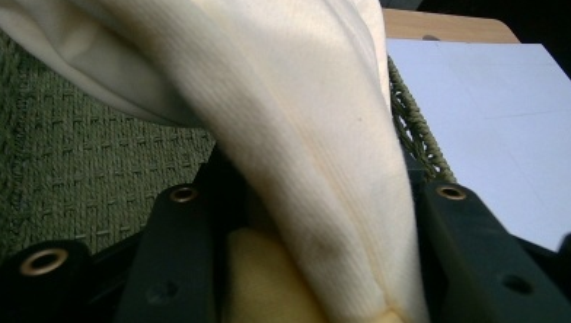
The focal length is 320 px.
Seen from the camera, the point at x=411, y=35 lies at a depth of 51.7 cm.
The Euclidean distance from the green woven basket located at x=69, y=181 to the cream cloth located at x=303, y=150 measures 23.4 cm.
Out of the cream cloth located at x=303, y=150 and the green woven basket located at x=69, y=181, the one further from the camera is the green woven basket.
